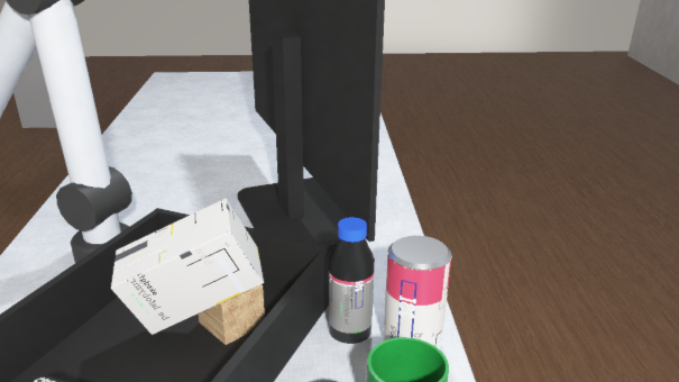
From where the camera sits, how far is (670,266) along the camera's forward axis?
2.132 metres

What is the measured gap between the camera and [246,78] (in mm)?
1707

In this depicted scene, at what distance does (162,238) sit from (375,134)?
25.1 cm

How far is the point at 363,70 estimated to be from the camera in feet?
2.134

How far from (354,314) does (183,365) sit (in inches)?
7.56

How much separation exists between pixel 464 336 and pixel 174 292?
131.1 centimetres

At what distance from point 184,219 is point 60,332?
0.645 feet

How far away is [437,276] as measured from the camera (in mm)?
614

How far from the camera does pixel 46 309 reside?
645 mm

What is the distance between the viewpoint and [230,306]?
0.658 m

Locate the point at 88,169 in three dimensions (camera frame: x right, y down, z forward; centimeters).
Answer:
(-31.8, -2.8, 76.6)

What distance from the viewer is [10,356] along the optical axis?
60.9 cm

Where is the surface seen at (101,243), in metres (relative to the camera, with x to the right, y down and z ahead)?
(-0.320, 0.070, 0.809)

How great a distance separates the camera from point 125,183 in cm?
81.5
